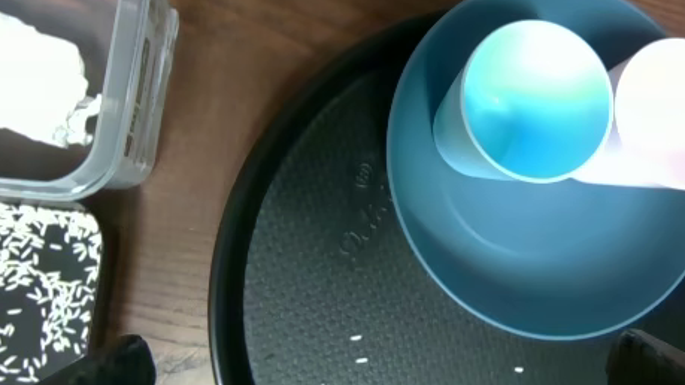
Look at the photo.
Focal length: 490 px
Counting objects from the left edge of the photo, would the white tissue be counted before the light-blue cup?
Yes.
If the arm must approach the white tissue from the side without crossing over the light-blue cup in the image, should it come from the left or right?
Left.
